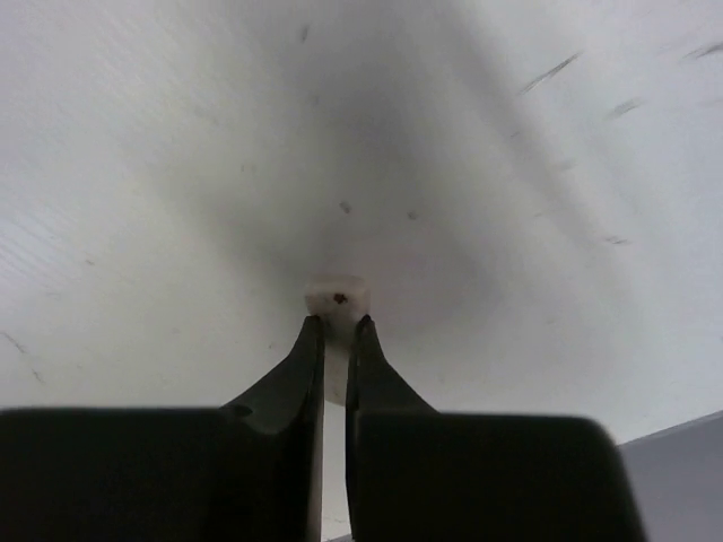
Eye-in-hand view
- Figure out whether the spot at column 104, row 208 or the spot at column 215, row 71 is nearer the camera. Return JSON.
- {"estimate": "spot at column 215, row 71"}
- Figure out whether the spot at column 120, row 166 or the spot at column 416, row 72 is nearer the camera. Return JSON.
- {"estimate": "spot at column 416, row 72"}
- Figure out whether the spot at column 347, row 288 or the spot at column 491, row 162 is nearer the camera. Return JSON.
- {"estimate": "spot at column 491, row 162"}
